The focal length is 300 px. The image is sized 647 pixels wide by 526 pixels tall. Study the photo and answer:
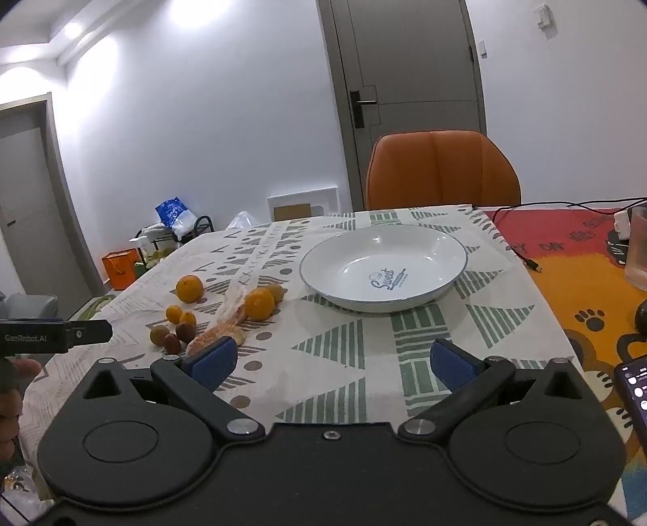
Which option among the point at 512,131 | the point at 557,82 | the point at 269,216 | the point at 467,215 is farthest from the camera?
the point at 269,216

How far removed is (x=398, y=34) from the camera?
136.0 centimetres

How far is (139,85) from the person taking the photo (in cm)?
160.8

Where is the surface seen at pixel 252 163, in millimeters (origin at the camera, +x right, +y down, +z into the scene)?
(-512, -671, 1830)

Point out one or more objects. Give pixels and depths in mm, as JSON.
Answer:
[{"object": "white plate", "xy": [445, 243], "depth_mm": 368}]

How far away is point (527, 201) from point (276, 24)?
176.4cm

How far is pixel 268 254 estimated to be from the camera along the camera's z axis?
1.653 ft

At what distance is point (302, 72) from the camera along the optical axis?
5.037ft

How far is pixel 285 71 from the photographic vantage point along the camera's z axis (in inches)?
60.66

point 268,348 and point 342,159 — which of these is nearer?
point 268,348

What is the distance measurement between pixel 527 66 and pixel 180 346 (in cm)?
151.3

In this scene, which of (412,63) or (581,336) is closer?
(581,336)

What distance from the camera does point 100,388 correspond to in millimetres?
65

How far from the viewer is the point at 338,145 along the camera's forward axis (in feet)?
5.660

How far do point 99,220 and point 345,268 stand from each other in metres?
2.829

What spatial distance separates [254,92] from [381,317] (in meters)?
1.820

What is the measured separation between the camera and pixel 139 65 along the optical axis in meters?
1.532

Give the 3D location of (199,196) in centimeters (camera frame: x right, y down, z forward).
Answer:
(-94.3, -50.9, 197.1)
